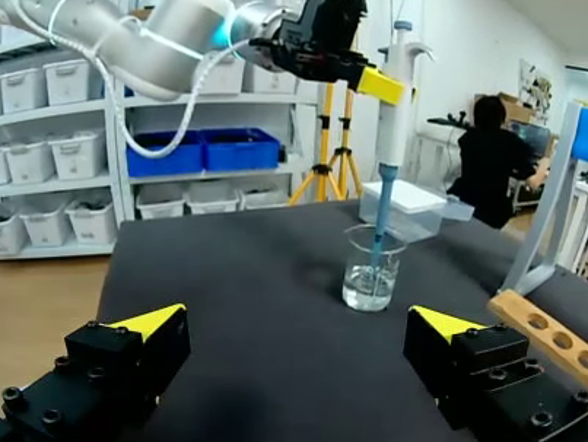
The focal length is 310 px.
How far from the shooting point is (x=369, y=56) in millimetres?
2228

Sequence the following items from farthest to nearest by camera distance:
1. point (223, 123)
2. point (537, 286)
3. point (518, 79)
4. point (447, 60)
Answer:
1. point (518, 79)
2. point (447, 60)
3. point (223, 123)
4. point (537, 286)

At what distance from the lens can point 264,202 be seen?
202.2 centimetres

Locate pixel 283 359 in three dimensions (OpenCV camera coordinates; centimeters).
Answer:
(-1.0, 12.9, 26.6)

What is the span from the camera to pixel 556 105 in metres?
3.546

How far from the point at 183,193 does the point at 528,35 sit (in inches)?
186.75

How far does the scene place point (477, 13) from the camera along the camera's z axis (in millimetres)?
2396

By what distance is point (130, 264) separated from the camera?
15.18 inches

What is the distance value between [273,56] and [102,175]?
1528mm

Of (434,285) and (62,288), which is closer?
(434,285)

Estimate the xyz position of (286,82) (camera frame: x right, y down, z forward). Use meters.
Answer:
(-0.043, -0.775, 1.606)

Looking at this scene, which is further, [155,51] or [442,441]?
[155,51]

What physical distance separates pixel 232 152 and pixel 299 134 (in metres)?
0.786

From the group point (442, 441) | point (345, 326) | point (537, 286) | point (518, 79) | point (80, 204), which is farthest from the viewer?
point (518, 79)

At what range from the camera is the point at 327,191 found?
2172 millimetres

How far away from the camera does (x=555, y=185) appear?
273mm

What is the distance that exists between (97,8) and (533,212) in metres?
3.978

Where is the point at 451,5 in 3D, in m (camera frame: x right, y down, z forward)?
(1.614, -2.179, 2.262)

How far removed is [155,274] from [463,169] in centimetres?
157.0

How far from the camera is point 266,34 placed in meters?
0.333

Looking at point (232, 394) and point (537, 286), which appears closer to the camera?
point (232, 394)

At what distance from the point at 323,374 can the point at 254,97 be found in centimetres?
156.7

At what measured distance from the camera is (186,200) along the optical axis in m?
1.779
